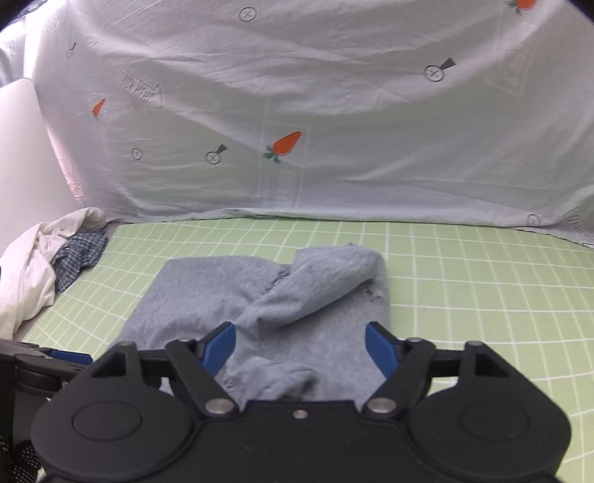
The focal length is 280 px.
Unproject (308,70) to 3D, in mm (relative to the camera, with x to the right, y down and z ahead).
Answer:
(9, -279, 344)

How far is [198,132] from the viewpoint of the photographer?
1.425 ft

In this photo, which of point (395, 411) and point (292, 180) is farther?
point (292, 180)

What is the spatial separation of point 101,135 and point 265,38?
45.9 cm

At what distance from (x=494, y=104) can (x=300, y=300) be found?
0.40 meters

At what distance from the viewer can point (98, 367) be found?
65mm

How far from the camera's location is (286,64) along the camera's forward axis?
13.51 inches

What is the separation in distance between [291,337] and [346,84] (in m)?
0.35

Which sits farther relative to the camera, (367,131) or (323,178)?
(323,178)

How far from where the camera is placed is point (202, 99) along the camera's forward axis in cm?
39.2

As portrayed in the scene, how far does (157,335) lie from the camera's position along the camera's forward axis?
0.901 feet

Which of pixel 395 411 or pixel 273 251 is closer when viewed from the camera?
pixel 395 411

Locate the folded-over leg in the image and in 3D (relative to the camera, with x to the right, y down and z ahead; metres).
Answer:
(323, 286), at (0.018, 0.024, 0.234)

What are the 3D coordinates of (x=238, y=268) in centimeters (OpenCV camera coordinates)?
(-8.1, 1.3, 34.1)

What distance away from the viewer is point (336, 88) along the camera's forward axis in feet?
1.16

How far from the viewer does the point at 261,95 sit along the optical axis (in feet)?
1.24

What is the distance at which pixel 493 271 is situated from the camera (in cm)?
30.7

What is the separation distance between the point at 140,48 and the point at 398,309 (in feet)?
2.02
